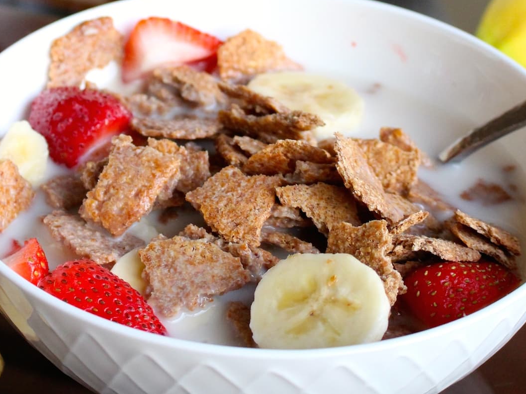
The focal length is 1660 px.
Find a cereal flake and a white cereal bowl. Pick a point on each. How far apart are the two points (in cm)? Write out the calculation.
Cereal flake: pixel (188, 274), depth ~ 40.5 cm
White cereal bowl: pixel (287, 377), depth ~ 35.8 cm
Gap across the image ~ 2.7 cm
Depth gap = 40.5 - 35.8 = 4.7 cm
Straight-line distance = sqrt(gap across the image**2 + depth gap**2) = sqrt(2.7**2 + 4.7**2) = 5.4 cm
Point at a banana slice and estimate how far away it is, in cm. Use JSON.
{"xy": [318, 303], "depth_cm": 38.7}
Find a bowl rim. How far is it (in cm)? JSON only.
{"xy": [265, 350], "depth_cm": 35.6}
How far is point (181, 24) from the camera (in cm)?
50.4
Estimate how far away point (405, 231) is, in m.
0.42
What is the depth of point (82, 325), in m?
0.36
